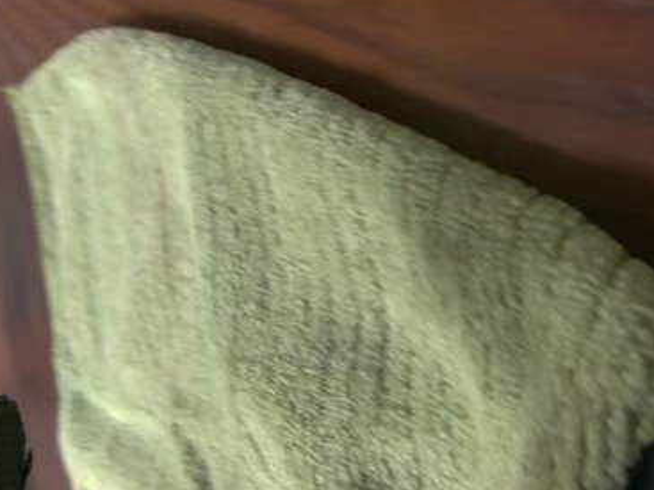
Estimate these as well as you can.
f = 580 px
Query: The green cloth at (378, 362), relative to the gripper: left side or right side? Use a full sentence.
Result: Compared with the jaws, the green cloth at (378, 362) is off to the right.
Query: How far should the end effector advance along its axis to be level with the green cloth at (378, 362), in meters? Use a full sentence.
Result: Ignoring sideways offset, the green cloth at (378, 362) is ahead of the fingertips along the tool axis by 0.033 meters.
